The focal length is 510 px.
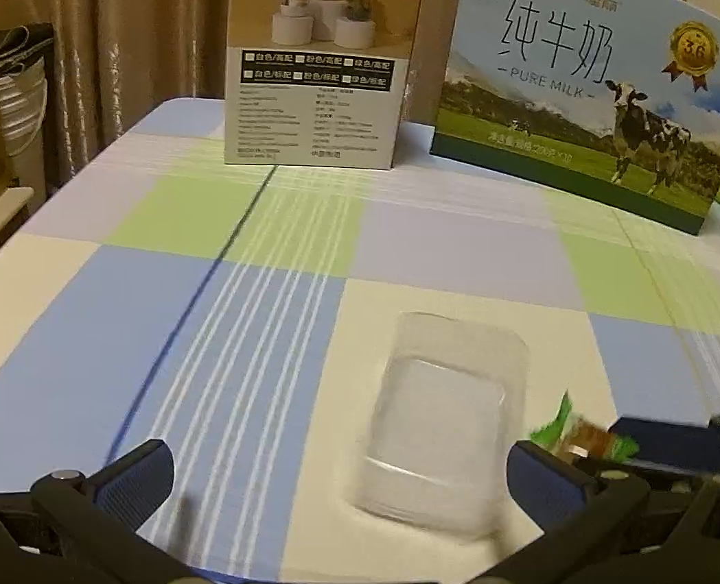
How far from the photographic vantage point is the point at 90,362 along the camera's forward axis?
210 millimetres

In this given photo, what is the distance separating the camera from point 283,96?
35.3 centimetres

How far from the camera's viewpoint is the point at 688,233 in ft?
1.36

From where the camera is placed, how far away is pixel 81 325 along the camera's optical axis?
0.23m

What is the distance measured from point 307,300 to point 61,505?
194 mm

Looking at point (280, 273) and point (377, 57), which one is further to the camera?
point (377, 57)

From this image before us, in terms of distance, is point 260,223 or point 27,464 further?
point 260,223

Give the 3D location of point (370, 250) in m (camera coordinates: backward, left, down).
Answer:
(-0.309, -0.006, -0.025)

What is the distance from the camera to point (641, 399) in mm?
237

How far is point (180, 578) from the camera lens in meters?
0.06

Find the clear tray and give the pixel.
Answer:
(440, 426)

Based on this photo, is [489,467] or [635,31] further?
[635,31]

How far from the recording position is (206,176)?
1.185 ft

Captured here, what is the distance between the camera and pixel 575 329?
0.28 metres

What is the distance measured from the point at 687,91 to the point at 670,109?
0.91 inches

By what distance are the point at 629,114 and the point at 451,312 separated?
0.26 metres

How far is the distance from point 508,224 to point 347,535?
263 mm

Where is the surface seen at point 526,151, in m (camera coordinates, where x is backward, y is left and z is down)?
(-0.421, -0.145, -0.123)
